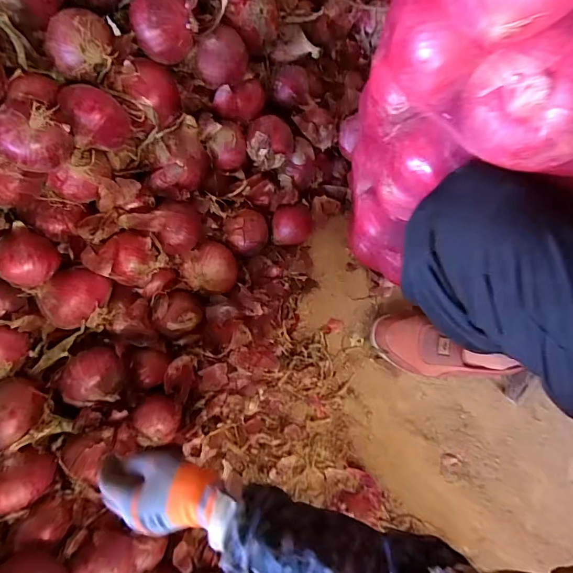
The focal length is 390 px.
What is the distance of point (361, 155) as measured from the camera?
50.9cm

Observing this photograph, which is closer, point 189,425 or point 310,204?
point 189,425

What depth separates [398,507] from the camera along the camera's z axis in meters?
0.62

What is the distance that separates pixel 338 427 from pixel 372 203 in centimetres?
36.6

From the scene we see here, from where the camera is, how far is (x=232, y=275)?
634 mm

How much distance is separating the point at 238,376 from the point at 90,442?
9.03 inches

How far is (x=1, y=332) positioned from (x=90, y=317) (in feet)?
0.34

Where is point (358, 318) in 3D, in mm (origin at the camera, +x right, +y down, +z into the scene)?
(125, 55, 675)

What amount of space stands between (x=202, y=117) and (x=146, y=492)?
1.636 ft

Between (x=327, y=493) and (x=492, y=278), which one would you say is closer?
(x=492, y=278)

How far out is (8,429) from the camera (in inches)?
18.67

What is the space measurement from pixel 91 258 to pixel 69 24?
0.28m

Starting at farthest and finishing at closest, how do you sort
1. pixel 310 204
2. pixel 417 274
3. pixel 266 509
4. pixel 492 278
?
1. pixel 310 204
2. pixel 266 509
3. pixel 417 274
4. pixel 492 278

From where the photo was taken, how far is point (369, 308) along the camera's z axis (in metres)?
0.68

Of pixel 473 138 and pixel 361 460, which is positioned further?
pixel 361 460

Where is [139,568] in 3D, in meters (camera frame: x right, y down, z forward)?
(-0.201, 0.387, 0.535)

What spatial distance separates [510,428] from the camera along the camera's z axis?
0.64 meters

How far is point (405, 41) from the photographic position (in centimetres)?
28.9

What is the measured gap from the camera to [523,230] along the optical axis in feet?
0.85

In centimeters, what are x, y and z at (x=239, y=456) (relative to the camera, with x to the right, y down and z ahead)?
(-7.6, 27.7, 63.6)

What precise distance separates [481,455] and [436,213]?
520 mm

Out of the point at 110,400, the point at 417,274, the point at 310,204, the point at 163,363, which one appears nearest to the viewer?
the point at 417,274

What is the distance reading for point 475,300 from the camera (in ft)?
0.97
